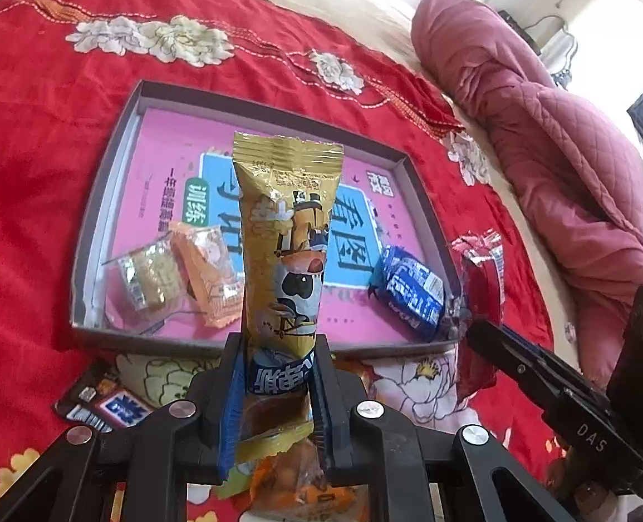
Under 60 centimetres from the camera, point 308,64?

Yes

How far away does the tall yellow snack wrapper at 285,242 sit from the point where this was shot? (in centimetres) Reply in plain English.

The tall yellow snack wrapper at 285,242 lies at roughly 9.6 centimetres from the camera.

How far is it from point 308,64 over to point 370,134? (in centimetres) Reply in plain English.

Between point 308,64 and point 370,134, the distance is 14.0 centimetres.

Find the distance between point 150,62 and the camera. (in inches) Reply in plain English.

Point 150,62 appears at a camera distance of 11.5 inches.

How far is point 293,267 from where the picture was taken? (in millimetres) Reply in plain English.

In camera coordinates, point 293,267 has a depth of 98 millimetres.

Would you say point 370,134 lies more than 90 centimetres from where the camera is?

No

